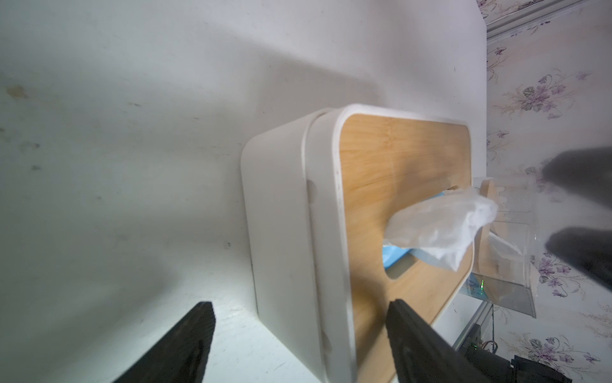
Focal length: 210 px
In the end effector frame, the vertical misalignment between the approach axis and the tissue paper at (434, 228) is 3 cm up.
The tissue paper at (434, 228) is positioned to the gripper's right.
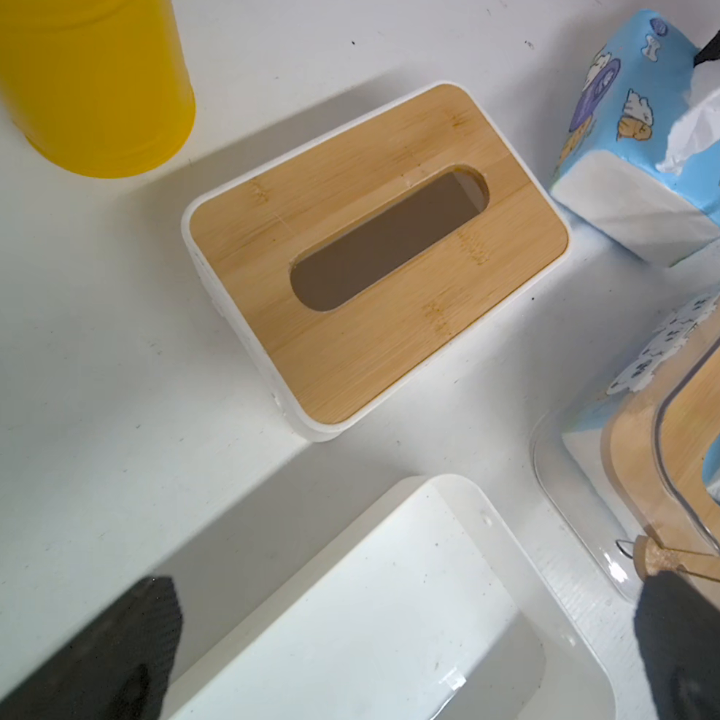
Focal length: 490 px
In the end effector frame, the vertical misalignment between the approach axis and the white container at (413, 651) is 16 cm down.
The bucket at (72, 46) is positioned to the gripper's left.
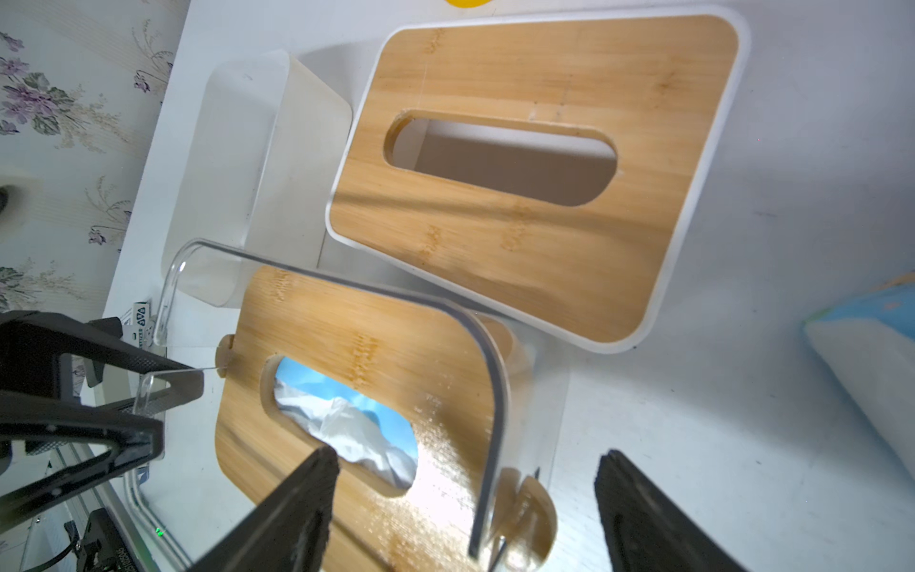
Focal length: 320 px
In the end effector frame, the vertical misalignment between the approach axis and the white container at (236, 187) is 3 cm up.
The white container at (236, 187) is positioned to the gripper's left.
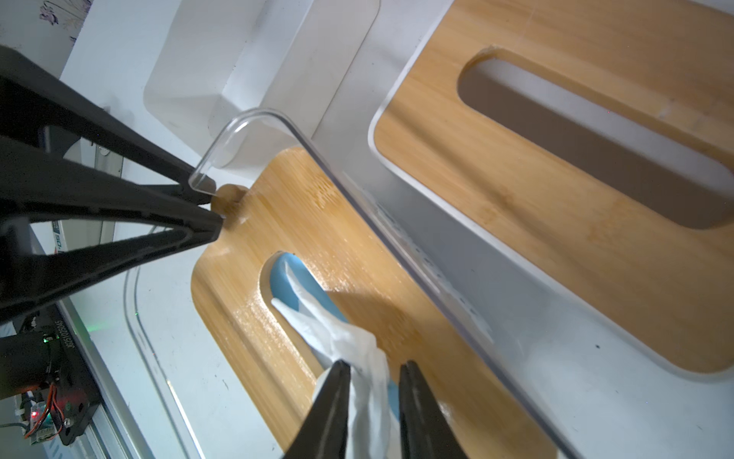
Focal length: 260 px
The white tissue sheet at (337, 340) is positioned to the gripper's left.
